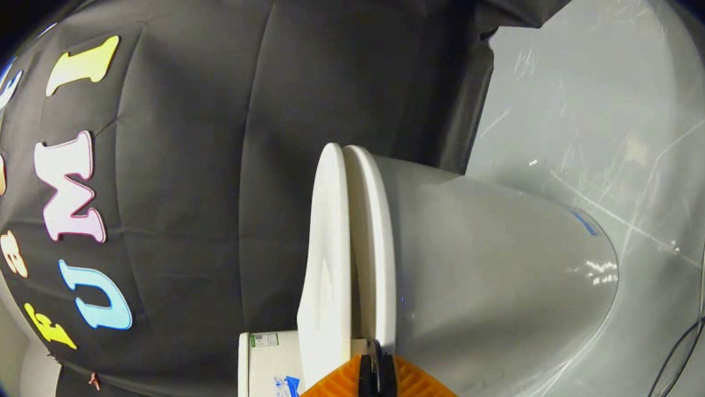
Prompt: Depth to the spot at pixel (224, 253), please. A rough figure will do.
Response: 28 in.

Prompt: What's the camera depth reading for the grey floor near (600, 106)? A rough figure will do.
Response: 13 in.

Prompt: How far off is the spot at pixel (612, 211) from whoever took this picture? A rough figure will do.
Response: 12 in.

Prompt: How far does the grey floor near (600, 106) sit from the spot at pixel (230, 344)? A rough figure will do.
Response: 48 in.

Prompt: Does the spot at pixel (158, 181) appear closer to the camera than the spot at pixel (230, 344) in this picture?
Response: Yes.

